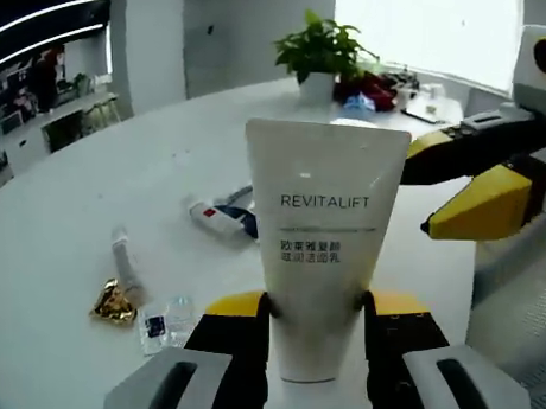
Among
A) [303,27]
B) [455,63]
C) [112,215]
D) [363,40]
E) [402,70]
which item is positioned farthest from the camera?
[303,27]

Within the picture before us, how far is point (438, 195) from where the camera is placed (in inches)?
14.93

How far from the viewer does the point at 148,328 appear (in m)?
0.213

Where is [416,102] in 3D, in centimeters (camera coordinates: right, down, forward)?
(68.7, -49.6, 100.9)

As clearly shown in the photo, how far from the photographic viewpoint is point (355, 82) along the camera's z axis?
34.09 inches

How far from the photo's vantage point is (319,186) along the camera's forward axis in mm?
90

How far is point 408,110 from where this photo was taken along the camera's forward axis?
0.854 metres

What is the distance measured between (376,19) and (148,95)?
2383mm

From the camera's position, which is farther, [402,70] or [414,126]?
[402,70]

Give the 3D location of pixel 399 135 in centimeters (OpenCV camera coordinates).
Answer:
(4.5, -2.5, 8.0)

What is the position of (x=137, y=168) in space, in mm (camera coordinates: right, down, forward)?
(-308, -73, 502)

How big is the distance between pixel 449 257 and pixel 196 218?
0.339m

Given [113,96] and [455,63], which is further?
[113,96]

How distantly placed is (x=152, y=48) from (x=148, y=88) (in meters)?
0.440

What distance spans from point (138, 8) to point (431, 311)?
2.914 meters

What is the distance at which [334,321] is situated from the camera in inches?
4.49

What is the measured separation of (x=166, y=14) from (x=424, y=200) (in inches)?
113.31

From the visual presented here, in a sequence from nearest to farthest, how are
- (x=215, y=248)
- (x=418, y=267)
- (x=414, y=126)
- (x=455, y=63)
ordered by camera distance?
(x=418, y=267) → (x=215, y=248) → (x=414, y=126) → (x=455, y=63)

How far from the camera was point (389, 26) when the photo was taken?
5.191ft

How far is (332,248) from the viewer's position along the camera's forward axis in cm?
9.8

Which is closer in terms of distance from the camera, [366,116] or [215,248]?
[215,248]

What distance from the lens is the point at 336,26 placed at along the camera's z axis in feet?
2.590

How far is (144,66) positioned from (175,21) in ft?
1.962
